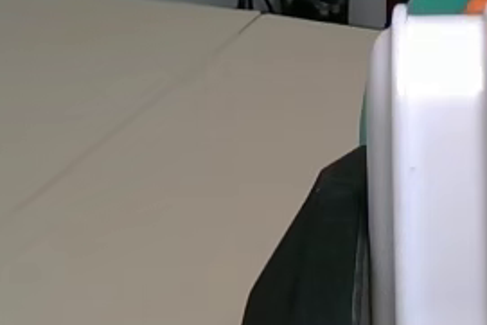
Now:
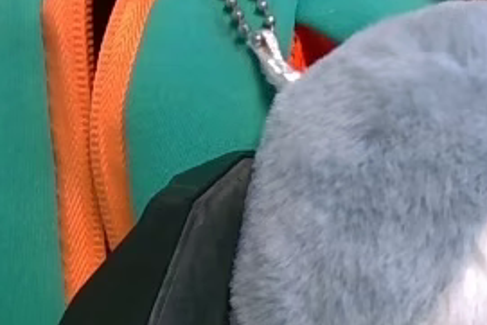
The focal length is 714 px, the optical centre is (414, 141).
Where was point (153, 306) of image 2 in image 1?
on the gripper
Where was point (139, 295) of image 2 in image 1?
on the gripper
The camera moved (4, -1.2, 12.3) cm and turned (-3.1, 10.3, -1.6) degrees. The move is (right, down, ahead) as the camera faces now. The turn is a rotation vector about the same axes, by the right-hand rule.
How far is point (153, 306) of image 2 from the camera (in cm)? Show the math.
Match in image 1: it moves with the camera, so can't triangulate
Depth ≈ 8.2 cm
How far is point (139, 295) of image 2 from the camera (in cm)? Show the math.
Match in image 1: it moves with the camera, so can't triangulate
Depth ≈ 8.3 cm
